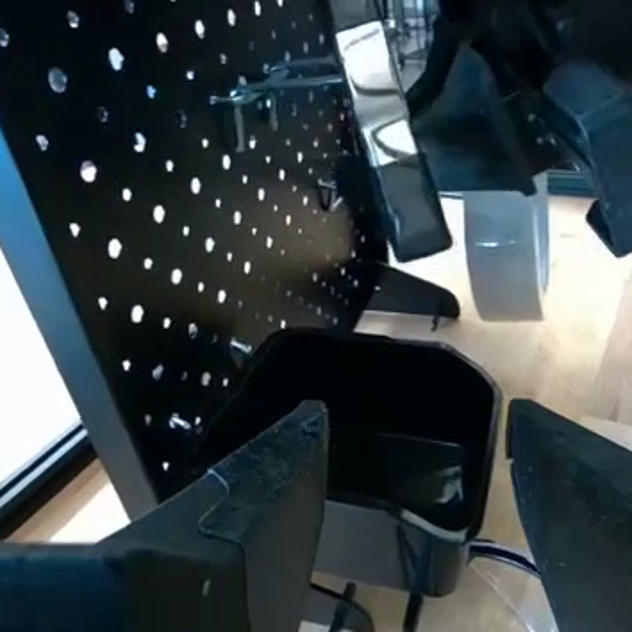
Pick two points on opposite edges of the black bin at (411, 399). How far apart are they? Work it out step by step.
Physical size: about 10.5 cm
Edges: (323, 572), (372, 336)
Apparent size = sqrt((372 - 323)^2 + (572 - 336)^2) = 241 px
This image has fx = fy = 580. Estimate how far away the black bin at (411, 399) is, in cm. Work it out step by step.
Distance = focal length * physical size / apparent size = 580 * 10.5 / 241 = 25.3 cm
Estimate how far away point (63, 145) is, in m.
0.170
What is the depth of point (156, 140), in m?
0.208
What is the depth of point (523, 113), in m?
0.203
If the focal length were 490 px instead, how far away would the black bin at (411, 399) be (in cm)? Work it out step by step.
Distance = focal length * physical size / apparent size = 490 * 10.5 / 241 = 21.3 cm
